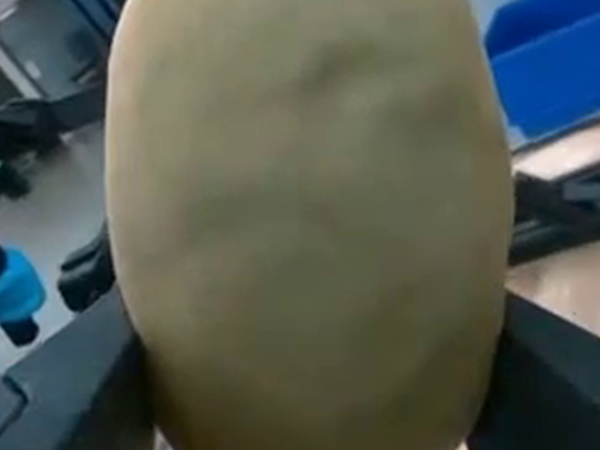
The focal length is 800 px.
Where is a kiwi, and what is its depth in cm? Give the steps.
Position in the image: (308, 205)
Edges: (106, 213), (512, 213)
Size in the image = 512 − 106 = 406 px
Real size ≈ 4.2 cm
Depth = focal length × real size / size in the image = 800 × 4.2 / 406 = 8.3 cm
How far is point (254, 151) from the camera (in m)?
0.077
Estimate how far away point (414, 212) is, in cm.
7.7
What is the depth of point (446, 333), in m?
0.081
